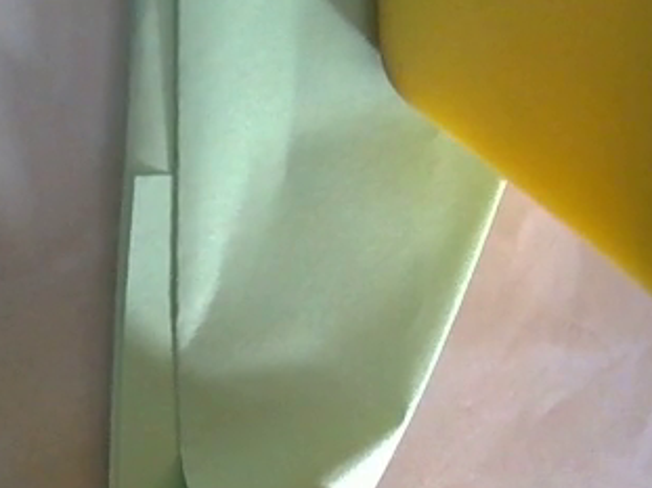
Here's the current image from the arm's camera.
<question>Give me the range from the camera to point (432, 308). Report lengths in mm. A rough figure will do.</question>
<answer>Depth: 88 millimeters.</answer>
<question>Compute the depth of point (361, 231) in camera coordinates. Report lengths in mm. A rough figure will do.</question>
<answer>I'd say 81 millimeters.</answer>
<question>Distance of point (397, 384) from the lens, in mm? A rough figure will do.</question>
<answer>Roughly 88 millimeters.</answer>
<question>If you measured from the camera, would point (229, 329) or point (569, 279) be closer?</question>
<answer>Point (229, 329) is closer.</answer>
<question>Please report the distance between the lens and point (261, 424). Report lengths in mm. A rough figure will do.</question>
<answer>79 millimeters, roughly.</answer>
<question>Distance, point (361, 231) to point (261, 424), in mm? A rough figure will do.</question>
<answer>21 millimeters</answer>
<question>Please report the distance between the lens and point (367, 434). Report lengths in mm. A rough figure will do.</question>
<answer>Roughly 87 millimeters from the viewpoint.</answer>
